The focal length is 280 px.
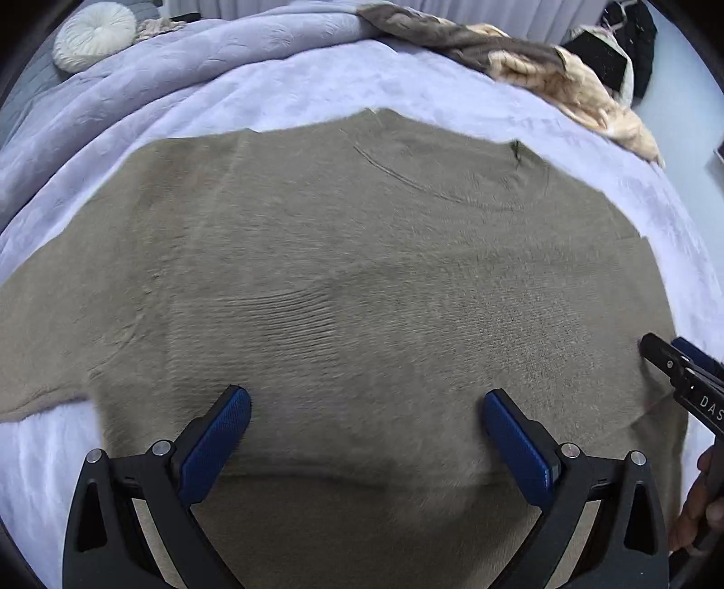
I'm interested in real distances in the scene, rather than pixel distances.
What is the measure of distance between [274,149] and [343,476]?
0.187m

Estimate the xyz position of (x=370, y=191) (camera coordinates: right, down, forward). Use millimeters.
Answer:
(4, -67, 150)

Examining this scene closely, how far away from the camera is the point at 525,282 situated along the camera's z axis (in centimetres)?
13.2

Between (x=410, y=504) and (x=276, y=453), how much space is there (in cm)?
5.5

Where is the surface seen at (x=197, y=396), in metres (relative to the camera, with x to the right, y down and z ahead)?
(-0.063, 0.033, 0.089)

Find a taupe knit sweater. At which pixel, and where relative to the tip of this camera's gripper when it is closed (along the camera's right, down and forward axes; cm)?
(362, 272), offset (-0.1, -5.1, -0.8)

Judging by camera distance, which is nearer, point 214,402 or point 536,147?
point 214,402

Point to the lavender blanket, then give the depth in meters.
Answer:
(317, 100), 0.194 meters

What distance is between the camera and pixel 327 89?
203 millimetres

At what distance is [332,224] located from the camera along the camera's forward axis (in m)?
0.134

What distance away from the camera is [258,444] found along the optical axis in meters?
0.090

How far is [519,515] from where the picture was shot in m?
0.087

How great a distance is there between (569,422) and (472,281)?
0.299ft

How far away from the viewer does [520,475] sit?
0.068 metres

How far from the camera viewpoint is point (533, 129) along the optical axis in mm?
224

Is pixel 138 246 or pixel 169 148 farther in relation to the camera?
pixel 169 148

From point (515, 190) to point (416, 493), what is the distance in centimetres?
20.1

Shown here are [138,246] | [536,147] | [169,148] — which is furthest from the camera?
[536,147]

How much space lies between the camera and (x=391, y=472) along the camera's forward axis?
0.093 meters
